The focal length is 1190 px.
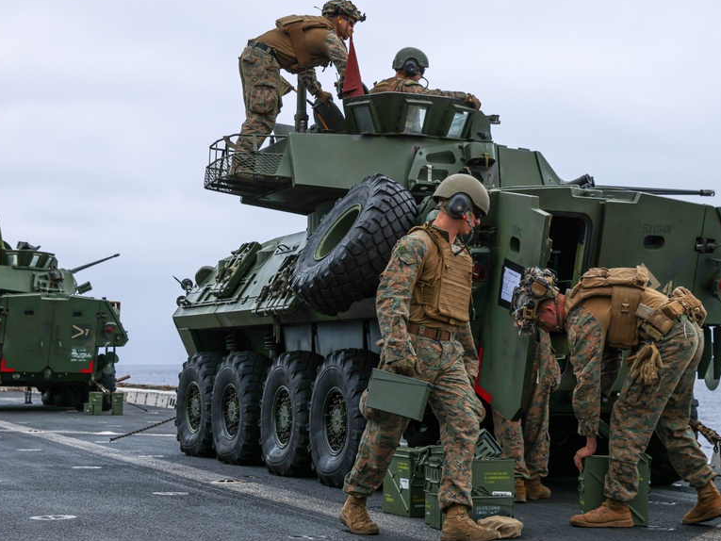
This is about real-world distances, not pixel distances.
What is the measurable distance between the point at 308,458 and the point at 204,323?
352 centimetres

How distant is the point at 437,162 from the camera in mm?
11142

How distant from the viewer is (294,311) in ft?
37.9

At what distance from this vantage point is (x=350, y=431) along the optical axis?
393 inches

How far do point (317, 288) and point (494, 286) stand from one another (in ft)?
5.00

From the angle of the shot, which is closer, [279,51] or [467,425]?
[467,425]

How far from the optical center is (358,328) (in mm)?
10764

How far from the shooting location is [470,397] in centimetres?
719

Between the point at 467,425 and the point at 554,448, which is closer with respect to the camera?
the point at 467,425

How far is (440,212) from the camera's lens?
7495 mm

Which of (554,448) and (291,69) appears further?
(291,69)

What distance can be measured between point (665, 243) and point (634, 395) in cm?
246

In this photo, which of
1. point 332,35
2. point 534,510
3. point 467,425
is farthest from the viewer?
point 332,35

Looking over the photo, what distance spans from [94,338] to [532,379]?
664 inches

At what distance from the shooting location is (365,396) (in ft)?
23.6

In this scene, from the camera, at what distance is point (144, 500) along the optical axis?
8.99m

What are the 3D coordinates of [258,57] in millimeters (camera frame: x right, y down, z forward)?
(-1157, -2418, 13601)

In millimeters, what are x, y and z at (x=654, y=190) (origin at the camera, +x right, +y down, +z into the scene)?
(2669, -723, 10754)

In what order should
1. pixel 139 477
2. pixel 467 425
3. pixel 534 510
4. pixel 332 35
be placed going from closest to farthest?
pixel 467 425 → pixel 534 510 → pixel 139 477 → pixel 332 35

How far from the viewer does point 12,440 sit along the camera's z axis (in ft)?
50.9

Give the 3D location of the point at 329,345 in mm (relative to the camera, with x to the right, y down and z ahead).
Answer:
(-296, 715, 11425)

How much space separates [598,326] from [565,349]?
211cm

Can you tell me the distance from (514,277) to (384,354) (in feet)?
7.63
